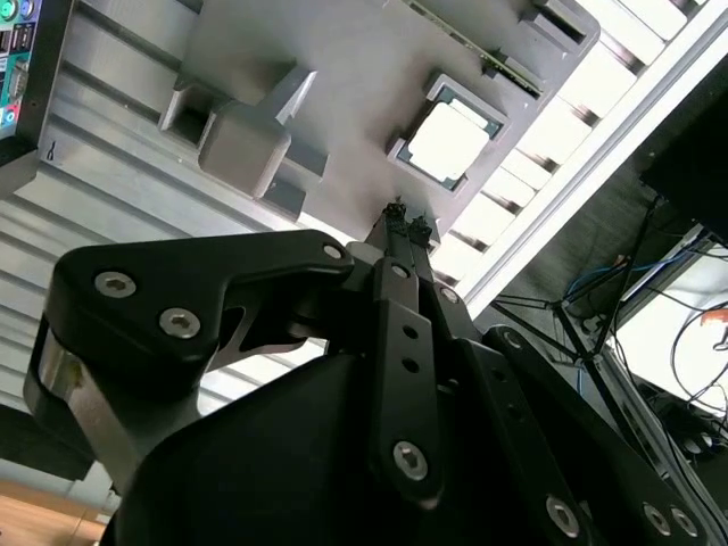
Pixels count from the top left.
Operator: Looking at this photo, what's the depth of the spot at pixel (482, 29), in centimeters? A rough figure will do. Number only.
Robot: 27
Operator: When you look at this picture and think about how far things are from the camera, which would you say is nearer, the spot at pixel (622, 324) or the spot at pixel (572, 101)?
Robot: spot at pixel (572, 101)
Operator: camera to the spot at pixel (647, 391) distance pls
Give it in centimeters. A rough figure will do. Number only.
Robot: 157
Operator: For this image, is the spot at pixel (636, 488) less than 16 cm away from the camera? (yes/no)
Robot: Yes.
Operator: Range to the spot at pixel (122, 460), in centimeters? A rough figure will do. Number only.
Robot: 7
